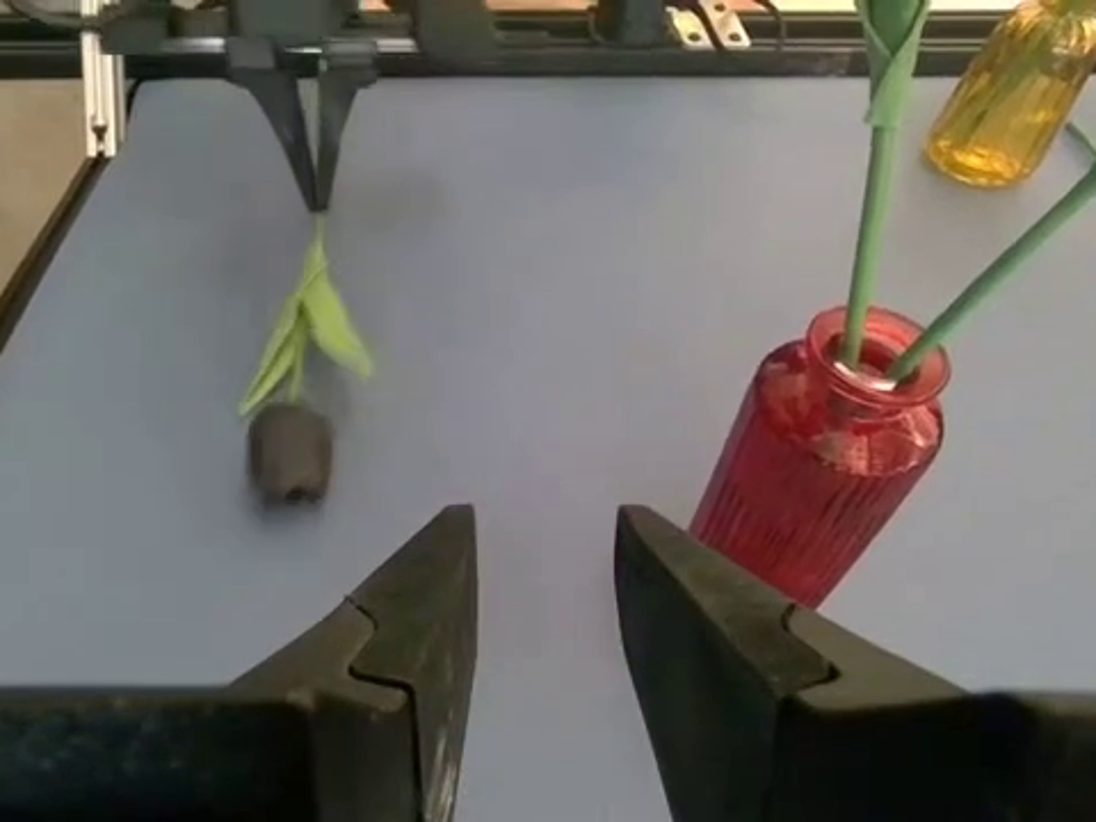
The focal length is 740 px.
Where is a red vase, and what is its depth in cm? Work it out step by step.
Pixel: (829, 448)
Edge pixels: (747, 393), (905, 494)
Apparent size = √((905 - 747)² + (494 - 393)²) = 188 px
Real size ≈ 4.8 cm
Depth = focal length · real size / apparent size = 740 · 4.8 / 188 = 18.9 cm
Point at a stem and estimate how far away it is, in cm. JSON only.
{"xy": [882, 135], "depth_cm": 15.1}
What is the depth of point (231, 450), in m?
0.330
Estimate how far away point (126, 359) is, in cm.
36.6
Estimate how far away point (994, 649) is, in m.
0.271
